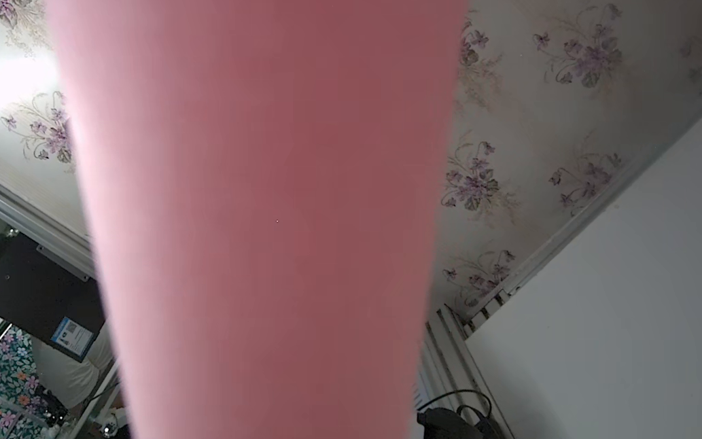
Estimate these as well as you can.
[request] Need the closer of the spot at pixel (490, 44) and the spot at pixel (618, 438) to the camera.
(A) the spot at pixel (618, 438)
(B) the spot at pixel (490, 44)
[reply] A
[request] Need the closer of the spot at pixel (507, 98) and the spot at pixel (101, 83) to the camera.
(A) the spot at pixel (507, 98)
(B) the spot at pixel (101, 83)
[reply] B
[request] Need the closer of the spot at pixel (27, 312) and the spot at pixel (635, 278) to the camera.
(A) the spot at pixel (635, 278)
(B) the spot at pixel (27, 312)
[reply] A
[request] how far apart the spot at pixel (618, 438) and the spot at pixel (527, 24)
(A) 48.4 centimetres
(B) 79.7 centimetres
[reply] A
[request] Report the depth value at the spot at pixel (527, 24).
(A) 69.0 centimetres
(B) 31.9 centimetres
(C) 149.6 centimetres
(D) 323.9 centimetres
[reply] A
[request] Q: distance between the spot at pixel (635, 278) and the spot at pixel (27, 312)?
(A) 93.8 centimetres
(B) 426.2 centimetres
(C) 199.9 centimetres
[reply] A
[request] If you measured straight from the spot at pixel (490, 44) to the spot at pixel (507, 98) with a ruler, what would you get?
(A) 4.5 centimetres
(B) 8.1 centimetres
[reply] B
